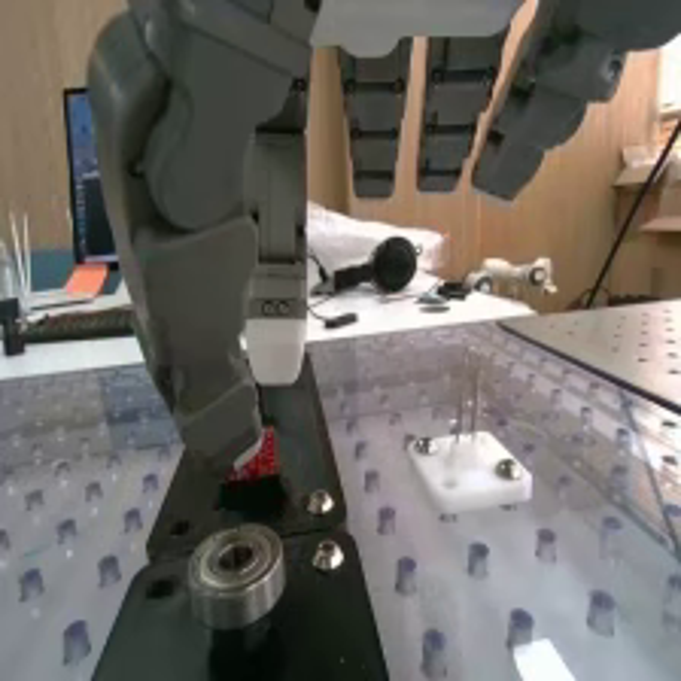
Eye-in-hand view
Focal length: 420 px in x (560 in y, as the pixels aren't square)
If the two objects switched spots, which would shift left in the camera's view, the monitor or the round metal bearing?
the round metal bearing
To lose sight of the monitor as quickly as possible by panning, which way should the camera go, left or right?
right
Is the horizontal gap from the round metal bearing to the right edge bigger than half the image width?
yes
